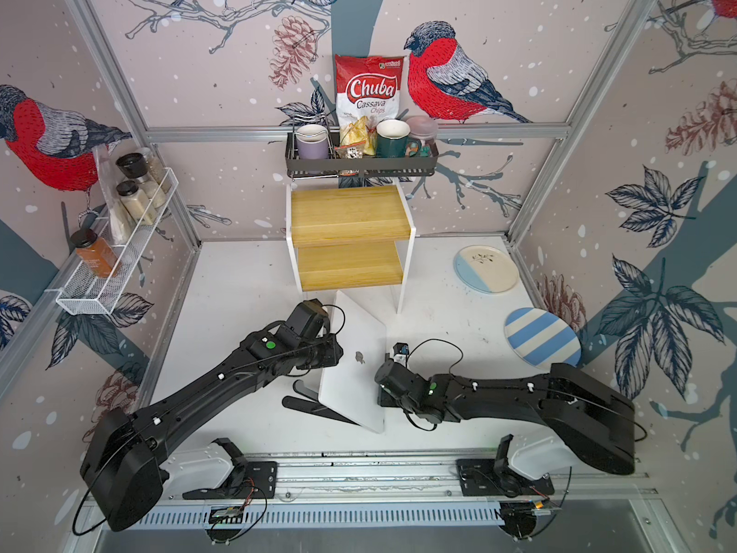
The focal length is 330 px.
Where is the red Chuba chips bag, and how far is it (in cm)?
(369, 91), 80.0 cm
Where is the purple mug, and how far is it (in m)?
(312, 139), 0.824 m
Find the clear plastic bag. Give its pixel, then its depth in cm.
(106, 156), 74.4 cm
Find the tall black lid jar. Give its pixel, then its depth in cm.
(133, 166), 78.9 cm
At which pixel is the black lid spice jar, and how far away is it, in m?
(133, 199), 0.769 m
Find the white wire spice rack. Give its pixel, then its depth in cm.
(103, 274), 67.3 cm
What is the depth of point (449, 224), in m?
1.269
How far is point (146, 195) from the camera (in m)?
0.810
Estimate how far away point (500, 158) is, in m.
1.065
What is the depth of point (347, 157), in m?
0.859
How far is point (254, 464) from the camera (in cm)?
76.2
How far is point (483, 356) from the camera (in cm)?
95.4
